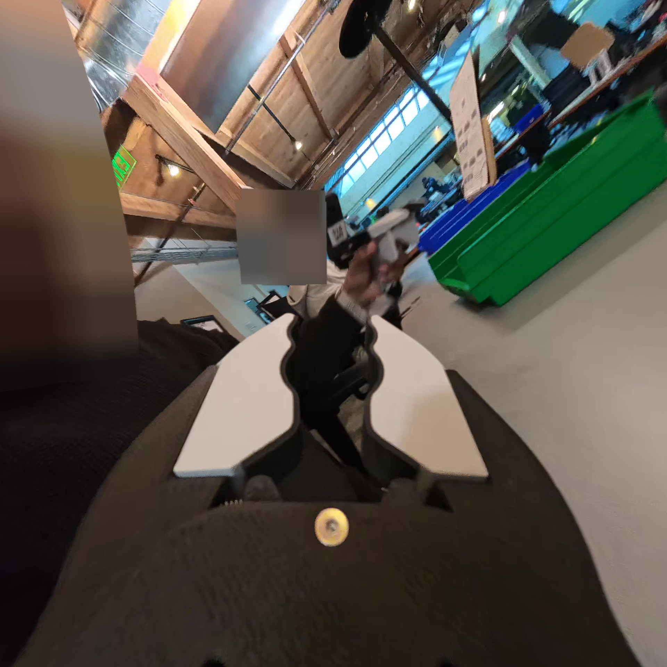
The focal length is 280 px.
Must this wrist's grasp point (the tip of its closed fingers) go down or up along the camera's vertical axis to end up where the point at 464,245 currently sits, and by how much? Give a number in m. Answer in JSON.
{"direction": "up", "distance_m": 0.174}

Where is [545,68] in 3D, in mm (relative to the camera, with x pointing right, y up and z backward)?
(3326, 4166, -4396)

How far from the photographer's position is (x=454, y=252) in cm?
57.8

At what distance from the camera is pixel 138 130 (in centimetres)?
271.1

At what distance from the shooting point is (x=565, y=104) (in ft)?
11.73

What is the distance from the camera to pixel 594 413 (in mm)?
194

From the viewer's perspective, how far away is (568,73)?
356.3 centimetres

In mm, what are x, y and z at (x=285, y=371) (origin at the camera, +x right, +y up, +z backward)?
(-16, -13, -94)

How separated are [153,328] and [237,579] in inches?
16.14

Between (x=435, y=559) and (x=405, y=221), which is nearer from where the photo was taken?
(x=435, y=559)

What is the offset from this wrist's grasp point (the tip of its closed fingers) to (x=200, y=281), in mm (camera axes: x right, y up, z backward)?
(-2079, 802, -4245)

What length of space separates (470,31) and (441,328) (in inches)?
258.62

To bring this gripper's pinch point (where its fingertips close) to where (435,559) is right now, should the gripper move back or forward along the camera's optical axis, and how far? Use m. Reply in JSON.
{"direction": "back", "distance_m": 0.099}

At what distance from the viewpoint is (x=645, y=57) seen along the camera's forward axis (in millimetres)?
1660

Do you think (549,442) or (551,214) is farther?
(551,214)

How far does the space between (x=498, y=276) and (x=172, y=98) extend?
2.89 metres

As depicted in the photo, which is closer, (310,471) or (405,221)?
(310,471)

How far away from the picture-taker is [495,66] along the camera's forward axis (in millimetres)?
4858

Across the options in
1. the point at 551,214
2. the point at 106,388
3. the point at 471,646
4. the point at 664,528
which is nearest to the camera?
the point at 471,646

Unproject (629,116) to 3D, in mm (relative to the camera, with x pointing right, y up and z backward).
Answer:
(355, 260, -335)

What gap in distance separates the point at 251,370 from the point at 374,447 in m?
0.05

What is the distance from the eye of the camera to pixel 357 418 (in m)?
2.33

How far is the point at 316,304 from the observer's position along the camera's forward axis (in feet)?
4.19

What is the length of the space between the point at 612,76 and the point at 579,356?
267.3 centimetres

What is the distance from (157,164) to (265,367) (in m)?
4.29

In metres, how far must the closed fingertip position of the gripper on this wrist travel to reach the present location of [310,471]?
0.23

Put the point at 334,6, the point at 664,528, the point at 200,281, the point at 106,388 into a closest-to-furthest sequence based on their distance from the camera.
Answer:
the point at 664,528 < the point at 106,388 < the point at 334,6 < the point at 200,281
